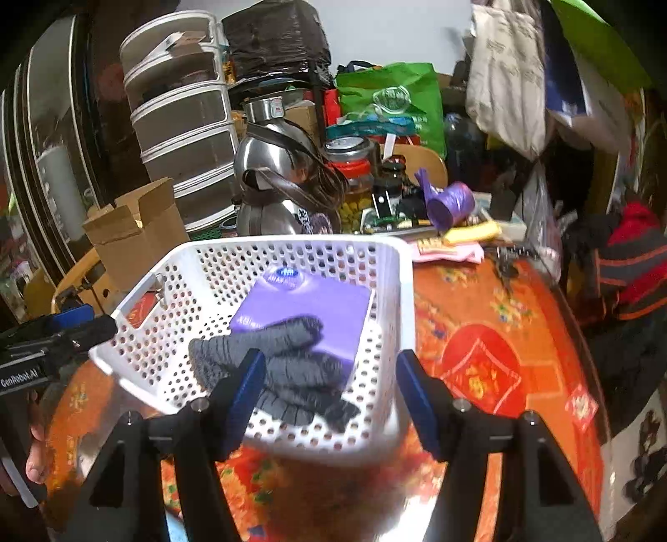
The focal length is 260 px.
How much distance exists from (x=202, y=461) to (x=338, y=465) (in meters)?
0.194

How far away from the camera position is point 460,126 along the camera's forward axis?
72.9 cm

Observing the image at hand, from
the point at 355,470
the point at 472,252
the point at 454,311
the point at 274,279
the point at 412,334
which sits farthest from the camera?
the point at 472,252

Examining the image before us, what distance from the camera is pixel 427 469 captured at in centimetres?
18.1

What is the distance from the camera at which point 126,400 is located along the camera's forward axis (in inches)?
9.90

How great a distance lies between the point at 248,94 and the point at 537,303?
3.249ft

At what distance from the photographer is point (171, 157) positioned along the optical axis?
1.312 feet

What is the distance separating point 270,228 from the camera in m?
0.324

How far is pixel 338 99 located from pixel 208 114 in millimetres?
644

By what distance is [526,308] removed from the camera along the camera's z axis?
30.4 cm

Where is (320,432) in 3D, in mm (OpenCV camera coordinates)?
(-9, 140, 217)

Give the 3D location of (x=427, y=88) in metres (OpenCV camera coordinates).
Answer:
(0.346, -0.706, 0.659)

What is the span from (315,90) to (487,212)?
0.691 meters

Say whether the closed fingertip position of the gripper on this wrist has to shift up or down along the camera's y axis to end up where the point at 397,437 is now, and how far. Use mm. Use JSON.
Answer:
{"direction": "down", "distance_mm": 39}

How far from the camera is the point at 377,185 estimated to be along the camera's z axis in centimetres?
46.4

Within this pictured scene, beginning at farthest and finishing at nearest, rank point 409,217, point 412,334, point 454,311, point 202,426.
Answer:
point 409,217
point 454,311
point 412,334
point 202,426

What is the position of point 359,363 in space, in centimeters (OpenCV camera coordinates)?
(3.3, 8.5, 27.5)

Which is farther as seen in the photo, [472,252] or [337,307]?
[472,252]

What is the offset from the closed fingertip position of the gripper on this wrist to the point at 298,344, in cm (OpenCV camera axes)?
(-2.6, 0.8, 6.4)

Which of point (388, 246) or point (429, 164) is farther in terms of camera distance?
point (429, 164)

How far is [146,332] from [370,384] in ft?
0.901

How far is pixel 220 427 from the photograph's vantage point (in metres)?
0.070

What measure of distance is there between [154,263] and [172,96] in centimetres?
33.4

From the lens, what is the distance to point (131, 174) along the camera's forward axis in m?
0.777

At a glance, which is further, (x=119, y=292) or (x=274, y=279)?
(x=119, y=292)

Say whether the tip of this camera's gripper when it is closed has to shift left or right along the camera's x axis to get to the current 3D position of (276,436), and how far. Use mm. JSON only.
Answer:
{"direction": "left", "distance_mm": 54}

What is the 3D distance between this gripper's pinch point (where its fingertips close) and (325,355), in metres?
0.069
